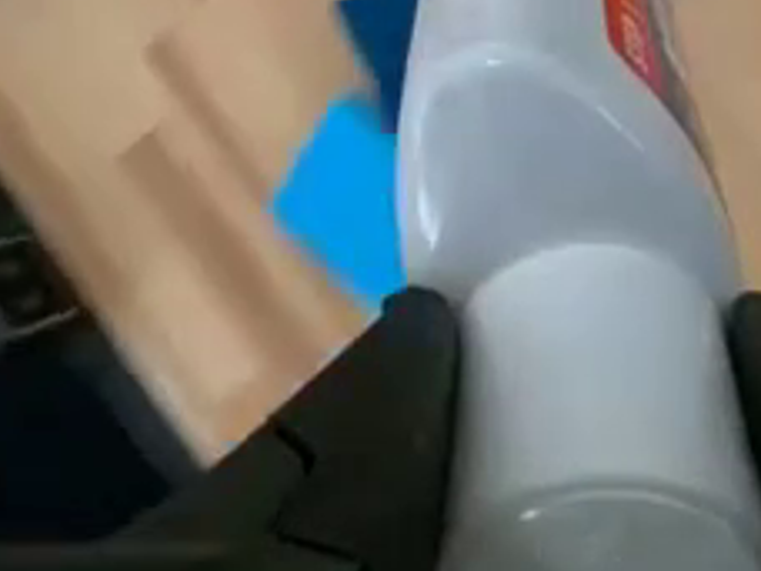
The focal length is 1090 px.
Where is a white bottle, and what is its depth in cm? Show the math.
Pixel: (549, 181)
Opposite edges: (404, 233), (720, 200)
Size in pixels = √((720 − 404)² + (233 − 200)²) = 318 px
True size ≈ 3.1 cm
Distance from the camera = focal length × true size ÷ size in pixels = 1090 × 3.1 ÷ 318 = 10.6 cm
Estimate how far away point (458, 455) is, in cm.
8.6
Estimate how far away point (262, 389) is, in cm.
47.3
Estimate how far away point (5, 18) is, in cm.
49.2
